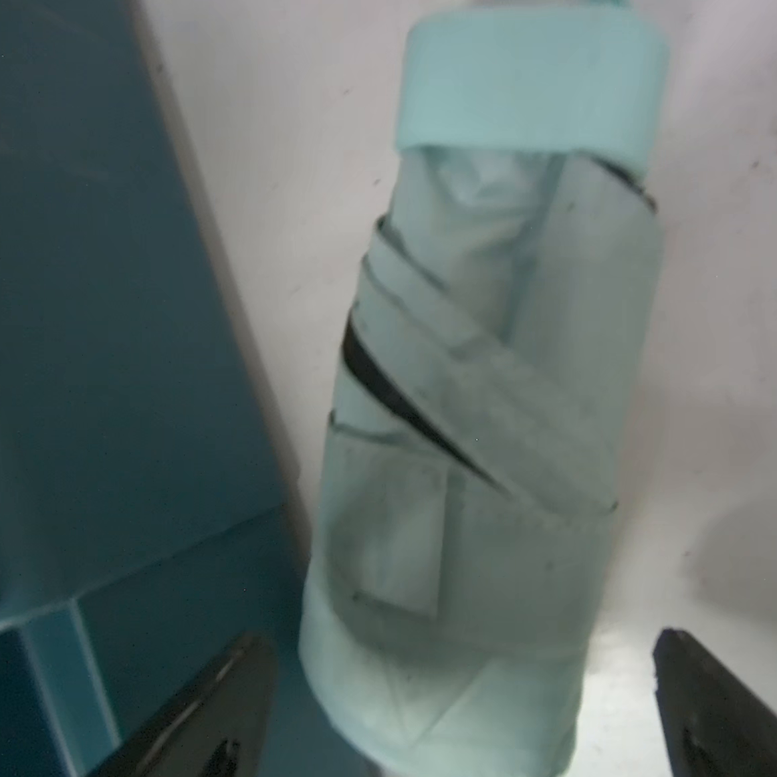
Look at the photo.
As the gripper's camera sees it, which way, up or down, to aim at the folded pale green umbrella located at 489,418? Tell me briefly.
Move up in the image.

left/right distance from the fingertips to the folded pale green umbrella located at 489,418
Tell me briefly.
From here, 0.6 centimetres right.

Along the direction of approach, how far does the folded pale green umbrella located at 489,418 lie ahead of the tips? Tell me briefly.
Close to 1.5 centimetres.

